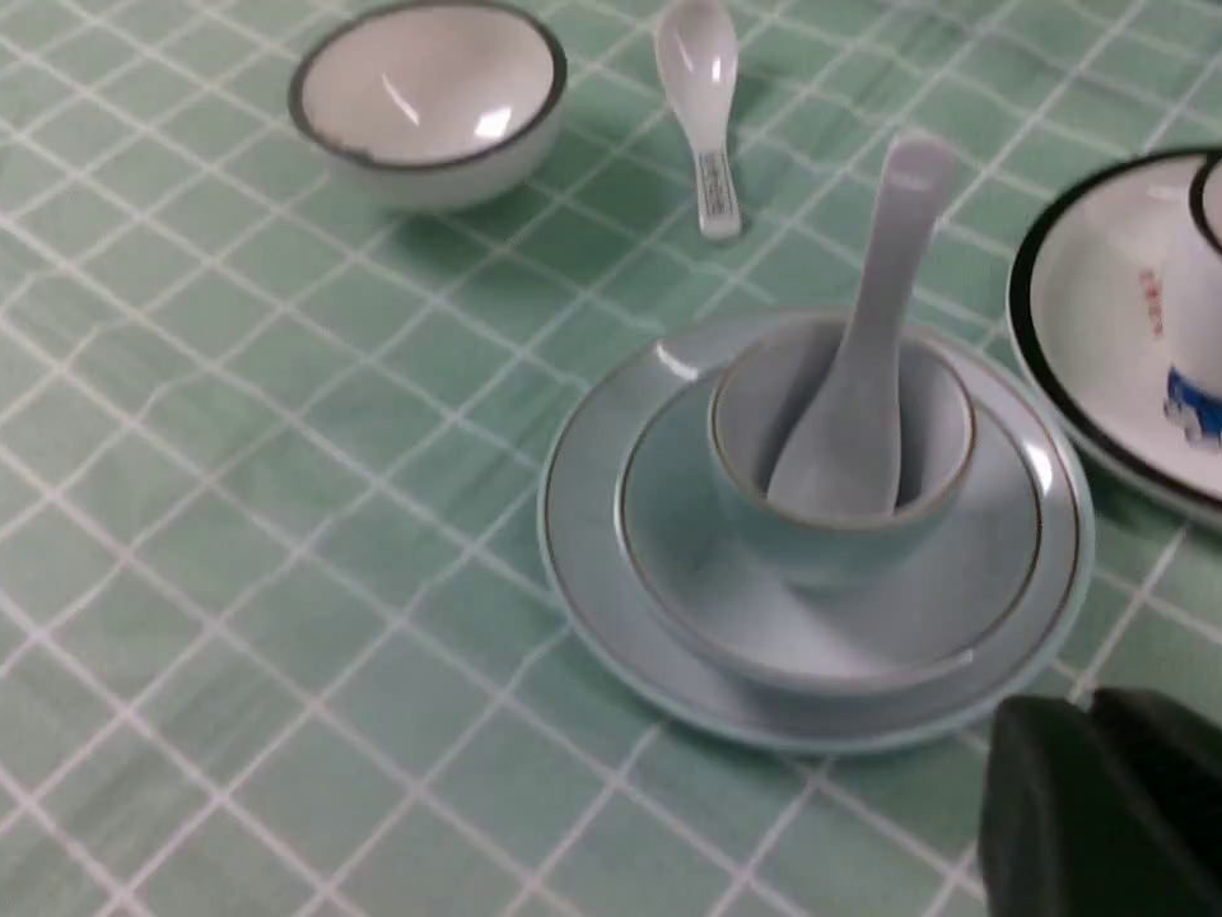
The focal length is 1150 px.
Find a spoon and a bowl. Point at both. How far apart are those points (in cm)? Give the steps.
Spoon: pixel (695, 42), depth ≈ 53.2 cm
Bowl: pixel (424, 97), depth ≈ 50.7 cm
Offset in the image plane ≈ 12.4 cm
Depth offset = 53.2 − 50.7 = 2.5 cm
Straight-line distance = √(offset in the image plane² + depth offset²) = √(12.4² + 2.5²) = 12.6 cm
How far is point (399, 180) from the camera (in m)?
0.451
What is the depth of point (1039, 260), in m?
0.441
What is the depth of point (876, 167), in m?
0.505
